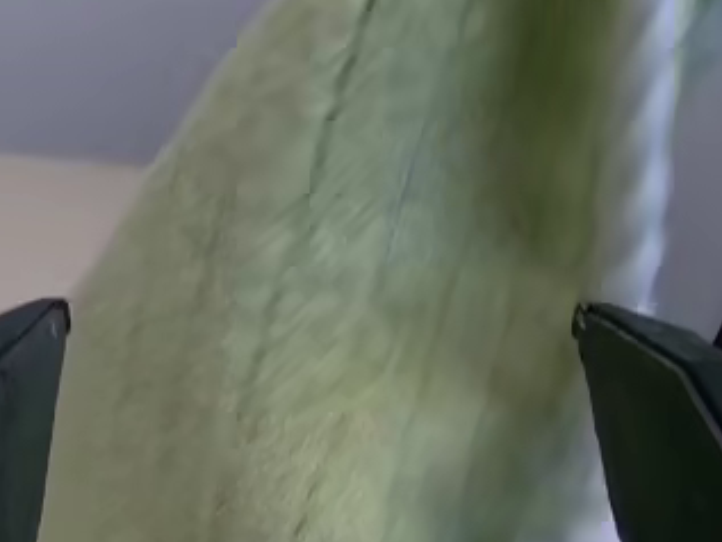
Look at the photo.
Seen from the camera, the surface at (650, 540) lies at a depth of 0.11 metres.
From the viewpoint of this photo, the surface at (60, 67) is 1.42 metres away.
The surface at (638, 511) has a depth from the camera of 0.11 metres.
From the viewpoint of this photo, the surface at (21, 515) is 0.10 metres away.
